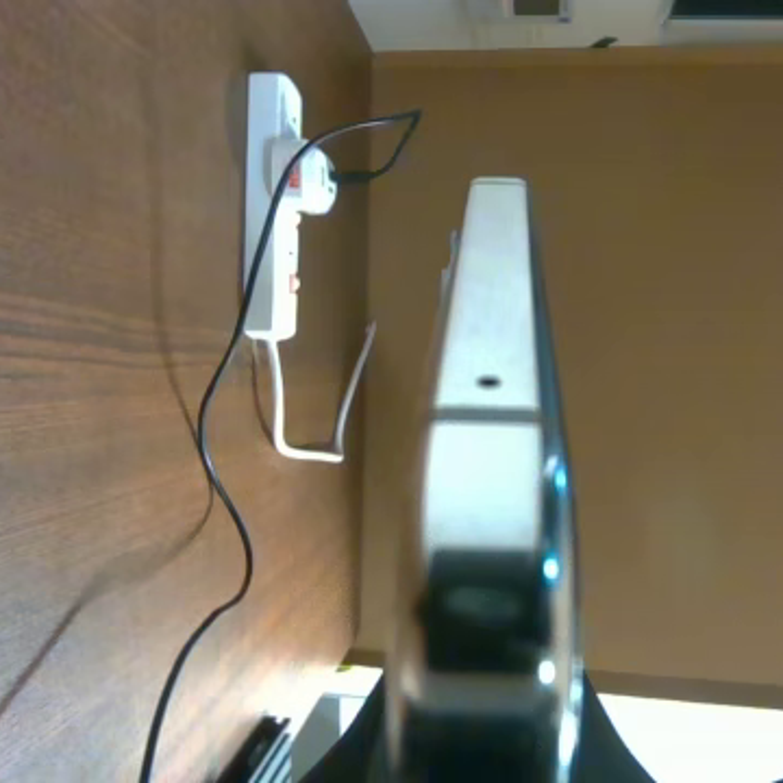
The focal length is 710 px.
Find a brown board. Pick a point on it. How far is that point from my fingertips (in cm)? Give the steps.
Where the fingertips would meet: pixel (492, 642), depth ~ 9.5 cm
Brown board: pixel (755, 175), depth ~ 89.1 cm
Forward = object depth - fingertip depth = 89.1 - 9.5 = 79.6 cm
Right of the fingertips ~ 32.6 cm
Down from the fingertips ~ -31.0 cm
Straight-line distance = sqrt(forward**2 + right**2 + down**2) = sqrt(79.6**2 + 32.6**2 + (-31.0)**2) = 91.4 cm
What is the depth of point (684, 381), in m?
0.905
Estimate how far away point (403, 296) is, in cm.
94.7
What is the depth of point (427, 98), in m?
0.947
